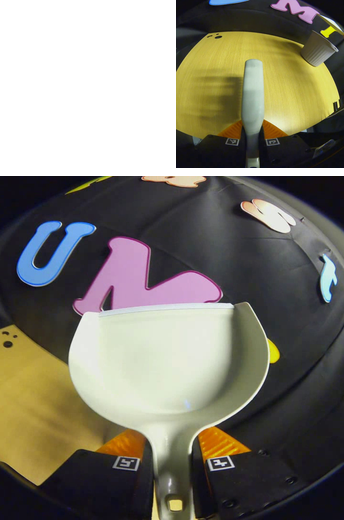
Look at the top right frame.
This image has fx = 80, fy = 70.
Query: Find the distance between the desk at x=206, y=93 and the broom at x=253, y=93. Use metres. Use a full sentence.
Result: In the real scene, the desk at x=206, y=93 and the broom at x=253, y=93 are separated by 0.212 metres, point to point.
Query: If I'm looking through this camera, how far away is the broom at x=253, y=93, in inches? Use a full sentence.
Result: Seen from the camera, the broom at x=253, y=93 lies at a depth of 4.4 inches.
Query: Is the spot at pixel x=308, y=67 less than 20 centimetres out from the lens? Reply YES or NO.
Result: NO.
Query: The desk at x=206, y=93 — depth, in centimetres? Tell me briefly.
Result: The desk at x=206, y=93 sits 22.1 centimetres from the camera.
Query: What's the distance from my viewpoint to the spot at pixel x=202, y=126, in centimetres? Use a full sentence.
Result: Along the camera's viewing axis, the spot at pixel x=202, y=126 is 15.8 centimetres out.
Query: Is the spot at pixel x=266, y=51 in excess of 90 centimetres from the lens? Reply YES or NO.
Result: NO.
